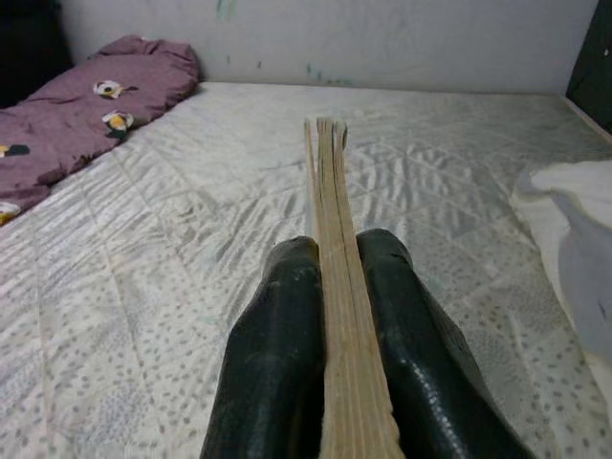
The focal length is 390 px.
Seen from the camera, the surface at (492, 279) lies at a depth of 0.563 metres.
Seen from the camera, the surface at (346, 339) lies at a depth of 0.063 metres.
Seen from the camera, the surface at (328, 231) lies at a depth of 0.091 metres.
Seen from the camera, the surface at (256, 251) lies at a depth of 0.622 metres.
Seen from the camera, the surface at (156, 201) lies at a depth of 0.765 metres.
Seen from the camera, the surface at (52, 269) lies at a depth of 0.603 metres.
